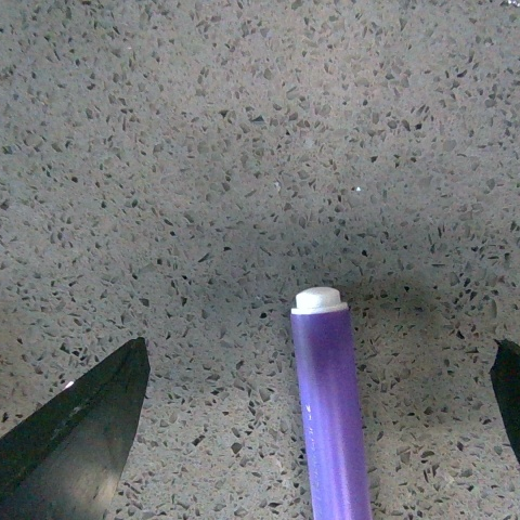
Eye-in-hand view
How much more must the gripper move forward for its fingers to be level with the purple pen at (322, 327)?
1.1 cm.

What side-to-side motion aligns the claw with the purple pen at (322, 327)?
Right 0.3 cm.

